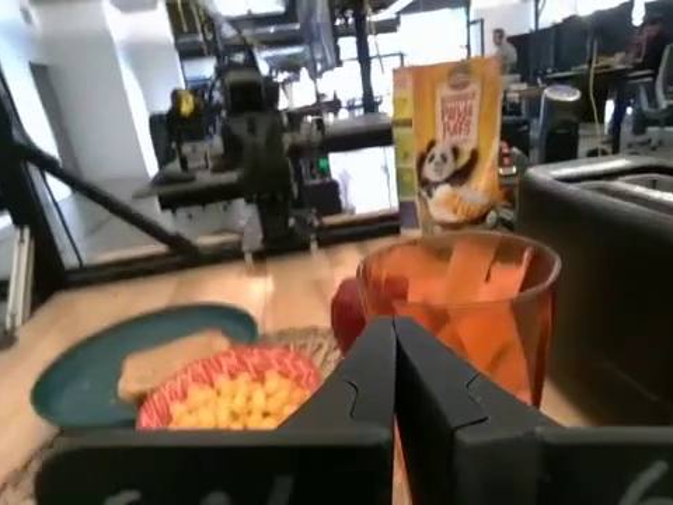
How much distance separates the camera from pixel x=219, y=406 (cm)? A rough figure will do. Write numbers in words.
Thirty-one centimetres.

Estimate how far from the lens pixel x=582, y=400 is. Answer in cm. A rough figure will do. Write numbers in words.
Thirty-one centimetres.

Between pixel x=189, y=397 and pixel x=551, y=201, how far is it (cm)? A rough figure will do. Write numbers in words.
Thirty centimetres.

